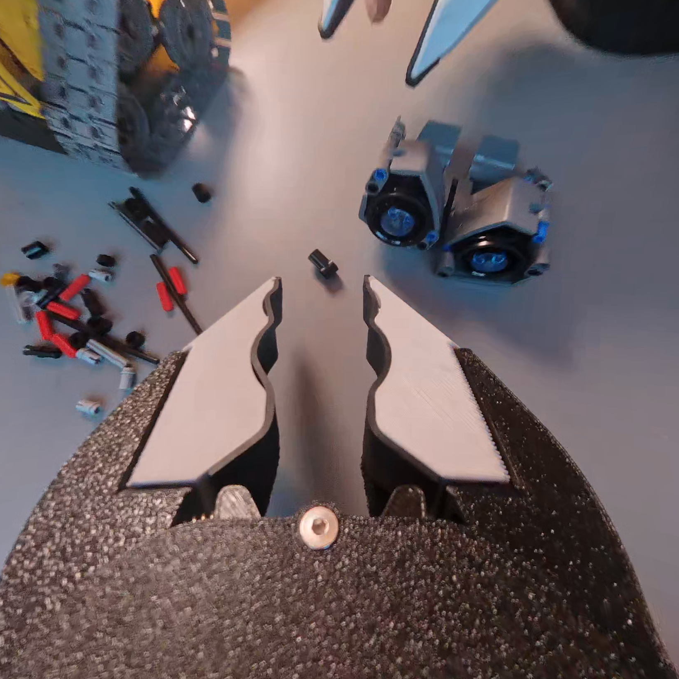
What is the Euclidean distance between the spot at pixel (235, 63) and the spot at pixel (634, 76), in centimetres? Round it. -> 27
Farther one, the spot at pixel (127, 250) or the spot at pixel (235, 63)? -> spot at pixel (235, 63)
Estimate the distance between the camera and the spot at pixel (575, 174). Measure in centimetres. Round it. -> 20
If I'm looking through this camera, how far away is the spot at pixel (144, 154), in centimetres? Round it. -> 19
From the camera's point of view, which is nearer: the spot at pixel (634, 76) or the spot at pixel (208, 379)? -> spot at pixel (208, 379)
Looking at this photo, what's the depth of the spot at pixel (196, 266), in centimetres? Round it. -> 18
